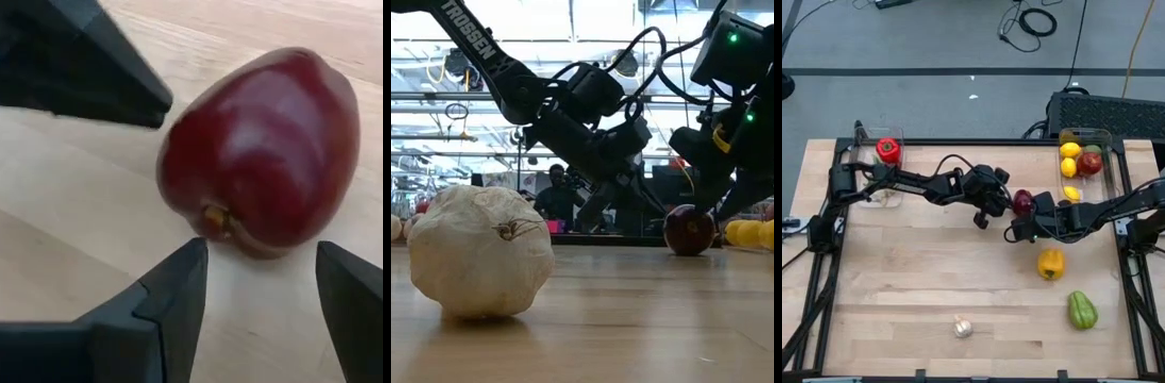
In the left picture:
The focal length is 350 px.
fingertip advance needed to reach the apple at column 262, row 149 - 1.1 cm
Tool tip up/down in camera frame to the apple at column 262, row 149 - up
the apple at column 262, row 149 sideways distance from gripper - left 0.2 cm
